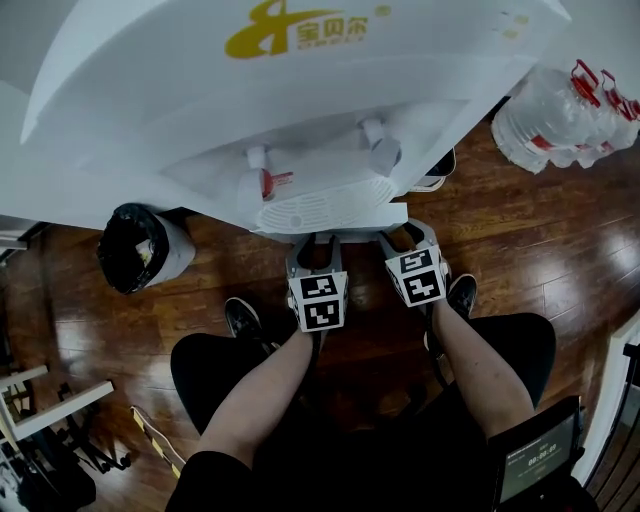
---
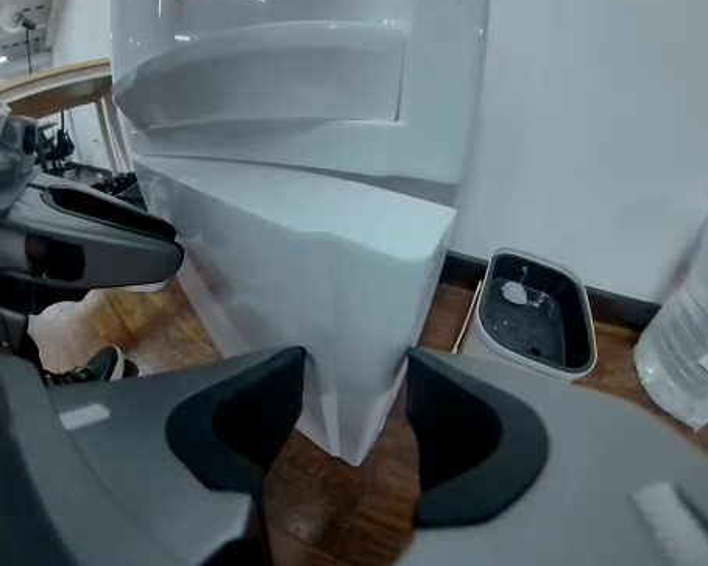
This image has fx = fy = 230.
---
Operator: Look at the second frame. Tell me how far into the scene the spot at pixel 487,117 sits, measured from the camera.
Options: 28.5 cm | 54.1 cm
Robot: 28.5 cm
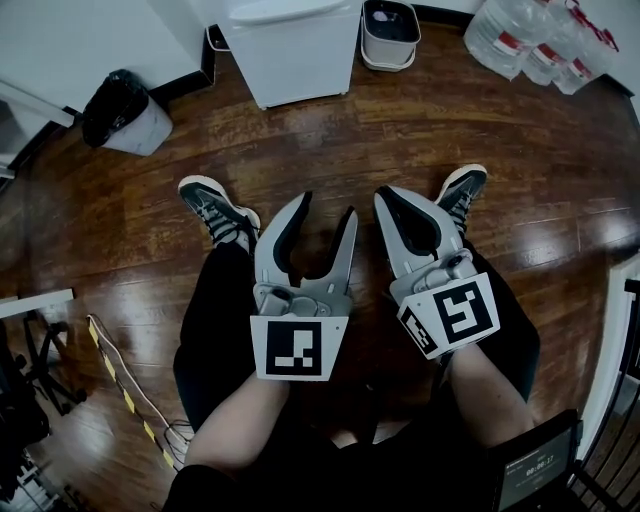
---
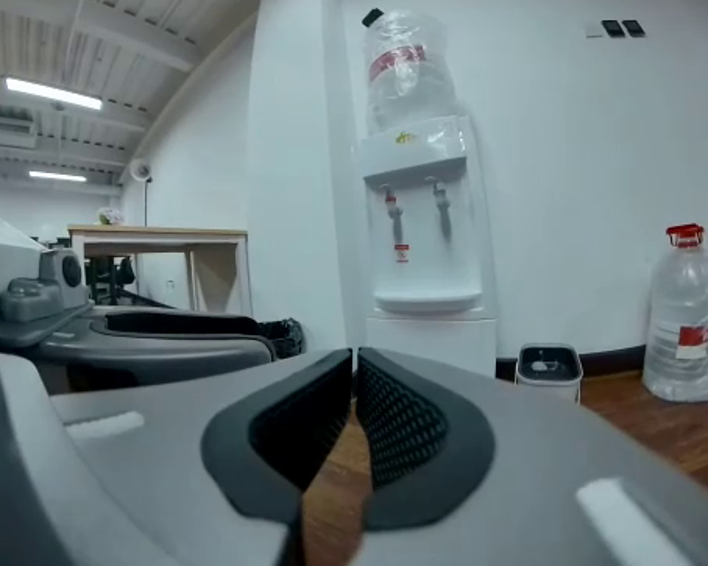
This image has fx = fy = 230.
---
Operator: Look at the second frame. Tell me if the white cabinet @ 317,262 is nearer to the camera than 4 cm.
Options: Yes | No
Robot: No
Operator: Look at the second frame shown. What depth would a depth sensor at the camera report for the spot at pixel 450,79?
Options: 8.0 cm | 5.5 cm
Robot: 5.5 cm
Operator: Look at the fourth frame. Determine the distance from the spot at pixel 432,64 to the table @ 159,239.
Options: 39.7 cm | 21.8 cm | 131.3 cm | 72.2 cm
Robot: 131.3 cm
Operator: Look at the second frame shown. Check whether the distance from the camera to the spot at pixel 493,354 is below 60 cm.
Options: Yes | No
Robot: Yes
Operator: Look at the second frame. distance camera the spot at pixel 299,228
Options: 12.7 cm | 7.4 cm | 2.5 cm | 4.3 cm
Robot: 7.4 cm
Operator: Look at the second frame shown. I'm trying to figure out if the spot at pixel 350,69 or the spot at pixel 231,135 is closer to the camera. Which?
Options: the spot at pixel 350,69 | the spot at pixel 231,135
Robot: the spot at pixel 350,69
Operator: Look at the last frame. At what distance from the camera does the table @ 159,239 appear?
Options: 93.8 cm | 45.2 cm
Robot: 93.8 cm
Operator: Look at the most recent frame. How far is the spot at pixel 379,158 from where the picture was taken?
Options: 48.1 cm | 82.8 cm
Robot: 48.1 cm
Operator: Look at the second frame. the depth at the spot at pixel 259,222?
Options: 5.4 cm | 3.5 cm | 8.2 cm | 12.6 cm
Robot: 8.2 cm
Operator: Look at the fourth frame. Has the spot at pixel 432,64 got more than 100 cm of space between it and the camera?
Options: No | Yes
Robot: No
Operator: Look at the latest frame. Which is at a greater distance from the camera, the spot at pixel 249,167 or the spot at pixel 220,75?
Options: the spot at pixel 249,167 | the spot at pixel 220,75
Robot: the spot at pixel 220,75
